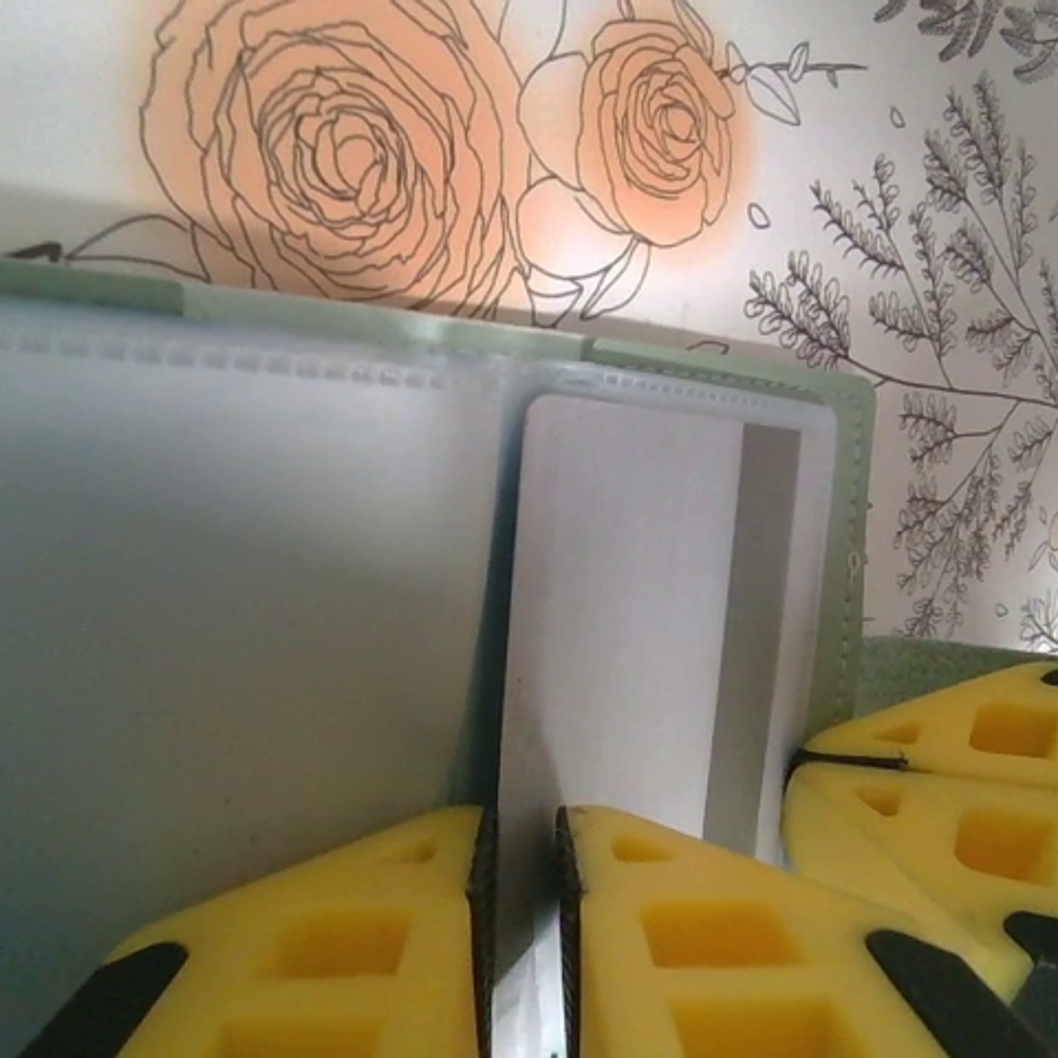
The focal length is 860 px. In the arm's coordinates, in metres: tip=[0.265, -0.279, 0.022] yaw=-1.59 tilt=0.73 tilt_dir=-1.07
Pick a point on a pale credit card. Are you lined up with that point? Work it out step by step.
Pale credit card: pixel (622, 598)
Where the gripper would land if lowered vertically: (513, 838)
Error right in the image ~ 0.017 m
Error up in the image ~ 0.025 m
Image right, in the arm's axes = (cos(yaw), sin(yaw)) = (cos(-1.59), sin(-1.59)) = (-0.019, -1.000)
Image up, in the arm's axes = (-sin(yaw), cos(yaw)) = (1.000, -0.019)
Move = error right * image right + error up * image up = 0.017 * (-0.019, -1.000) + 0.025 * (1.000, -0.019) = (0.025, -0.017) m
Target = tip + move = (0.265, -0.279) + (0.025, -0.017) = (0.290, -0.296) m
Distance to move = sqrt(0.025**2 + (-0.017)**2) = 0.030 m
Lined up (within 0.02 m)? 0.030 >= 0.02, so no
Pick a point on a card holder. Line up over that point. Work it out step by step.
Card holder: pixel (234, 309)
Where the gripper would land if lowered vertically: (513, 838)
Error right in the image ~ -0.027 m
Error up in the image ~ 0.055 m
Image right, in the arm's axes = (cos(yaw), sin(yaw)) = (cos(-1.59), sin(-1.59)) = (-0.019, -1.000)
Image up, in the arm's axes = (-sin(yaw), cos(yaw)) = (1.000, -0.019)
Move = error right * image right + error up * image up = -0.027 * (-0.019, -1.000) + 0.055 * (1.000, -0.019) = (0.056, 0.026) m
Target = tip + move = (0.265, -0.279) + (0.056, 0.026) = (0.321, -0.253) m
Distance to move = sqrt(0.056**2 + 0.026**2) = 0.062 m
Already lined up (within 0.02 m)? 0.062 >= 0.02, so no
